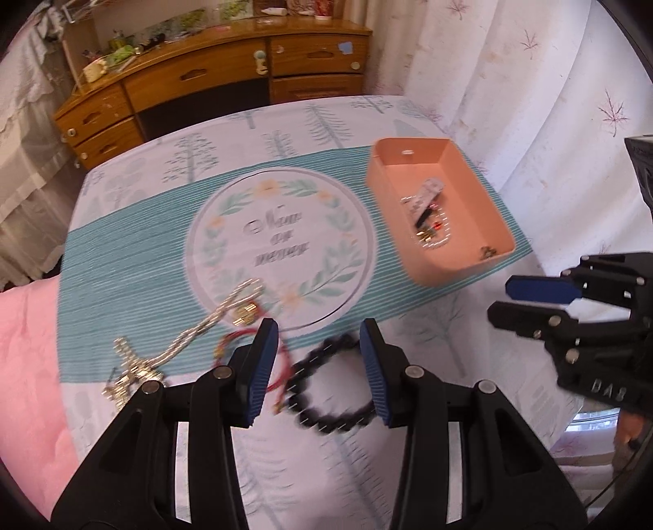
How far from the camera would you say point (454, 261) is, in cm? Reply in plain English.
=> From the lens, point (454, 261) is about 25.3cm away.
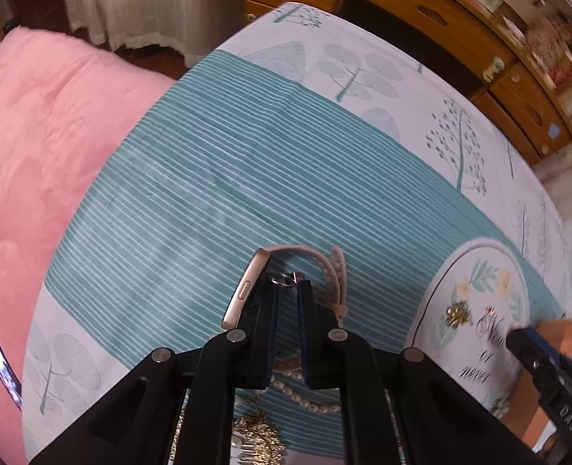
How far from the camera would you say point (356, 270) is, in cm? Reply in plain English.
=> From the lens, point (356, 270) is about 14.5cm away.
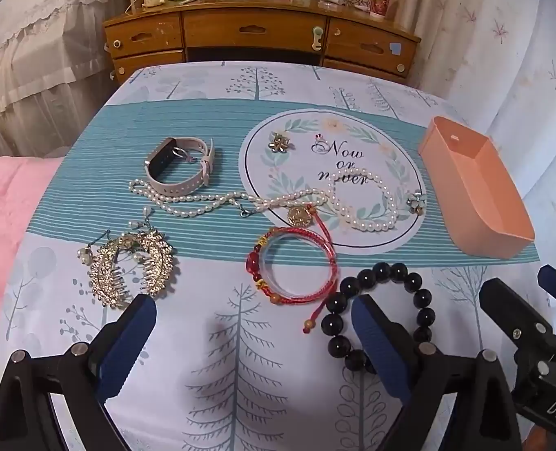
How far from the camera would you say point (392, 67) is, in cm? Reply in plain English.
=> From the lens, point (392, 67) is about 73.6cm away.
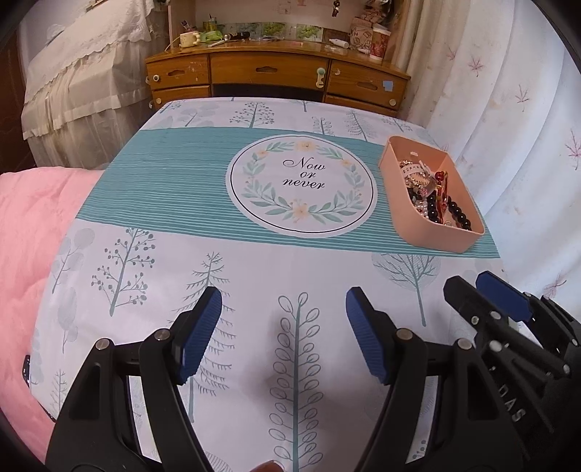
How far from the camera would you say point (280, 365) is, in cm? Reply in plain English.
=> From the lens, point (280, 365) is about 15.9cm away.
